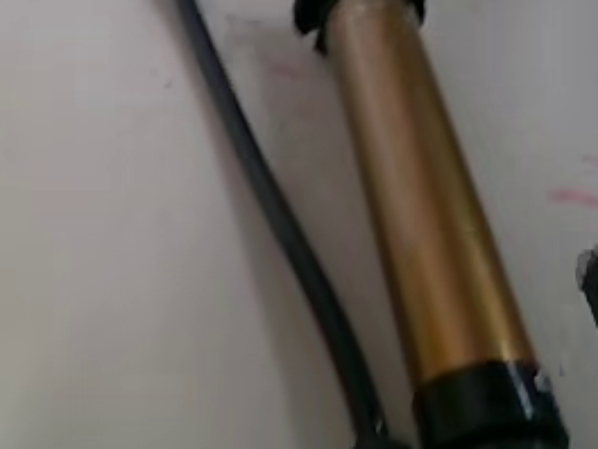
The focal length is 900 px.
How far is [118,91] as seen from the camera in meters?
0.26

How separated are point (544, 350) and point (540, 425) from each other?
0.05 metres

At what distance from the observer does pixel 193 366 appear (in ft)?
0.65

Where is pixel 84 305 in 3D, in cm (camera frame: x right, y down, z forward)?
(-5.0, 1.9, 20.4)

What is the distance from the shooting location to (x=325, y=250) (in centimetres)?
23.1

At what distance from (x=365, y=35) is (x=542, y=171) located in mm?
66

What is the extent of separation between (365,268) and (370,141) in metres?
0.03

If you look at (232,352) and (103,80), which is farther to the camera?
(103,80)

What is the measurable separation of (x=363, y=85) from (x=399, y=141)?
0.084 feet

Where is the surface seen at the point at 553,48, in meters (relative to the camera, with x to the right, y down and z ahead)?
(0.087, -0.061, 0.315)

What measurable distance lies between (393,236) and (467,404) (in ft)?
0.16

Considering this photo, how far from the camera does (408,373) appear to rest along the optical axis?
0.20 metres

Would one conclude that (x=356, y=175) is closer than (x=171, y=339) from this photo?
No

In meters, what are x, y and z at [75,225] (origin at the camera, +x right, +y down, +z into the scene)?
(-0.056, 0.000, 0.219)

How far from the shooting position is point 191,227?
22.7 centimetres

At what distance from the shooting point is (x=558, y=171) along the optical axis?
0.27 metres

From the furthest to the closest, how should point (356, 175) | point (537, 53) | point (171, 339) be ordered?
1. point (537, 53)
2. point (356, 175)
3. point (171, 339)

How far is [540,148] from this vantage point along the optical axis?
0.28m

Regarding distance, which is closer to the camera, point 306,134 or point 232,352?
point 232,352

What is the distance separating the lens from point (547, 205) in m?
0.26

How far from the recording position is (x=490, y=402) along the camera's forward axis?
7.11 inches

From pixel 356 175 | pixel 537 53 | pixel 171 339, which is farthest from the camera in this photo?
pixel 537 53
